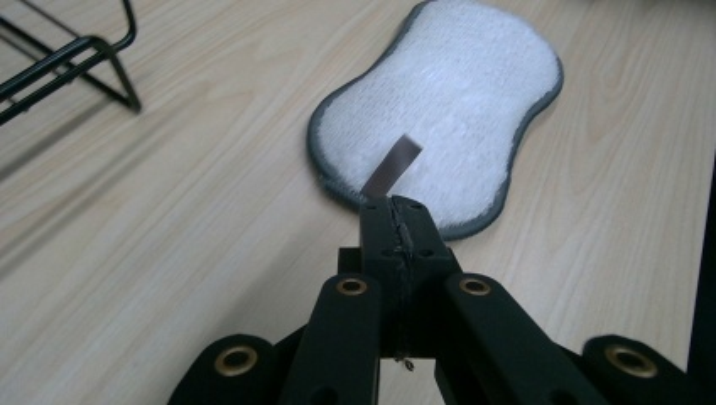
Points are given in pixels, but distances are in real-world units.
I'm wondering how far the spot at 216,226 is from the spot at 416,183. 3.5 inches
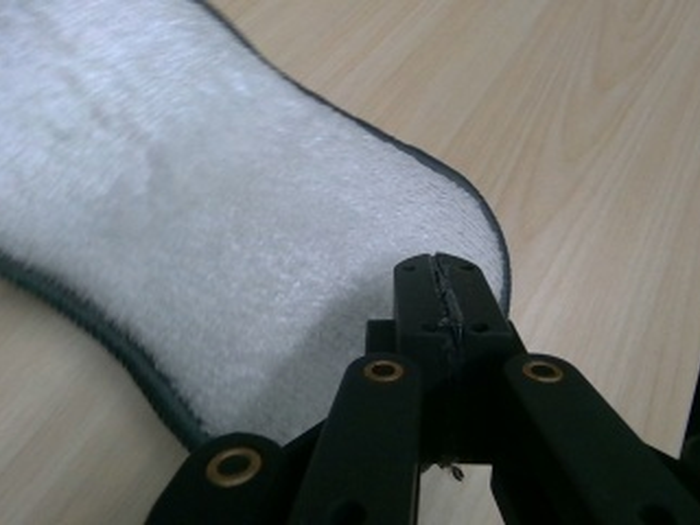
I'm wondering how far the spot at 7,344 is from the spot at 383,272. 3.6 inches
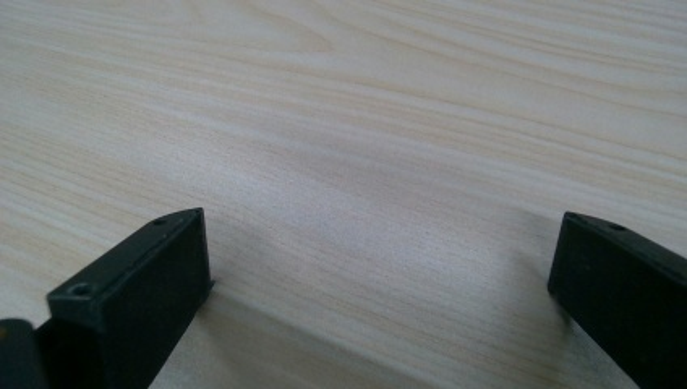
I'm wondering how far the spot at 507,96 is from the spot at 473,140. 1.0 inches
